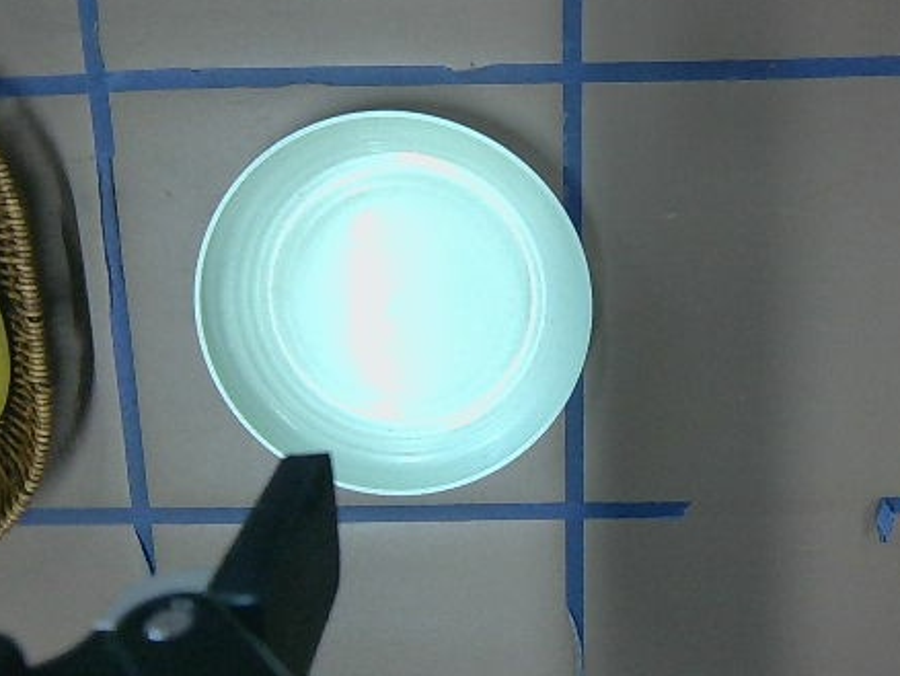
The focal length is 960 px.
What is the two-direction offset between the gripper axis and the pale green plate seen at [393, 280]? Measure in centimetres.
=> 10.0 to the left; 4.7 down
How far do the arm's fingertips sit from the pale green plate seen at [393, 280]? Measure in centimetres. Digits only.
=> 34.3
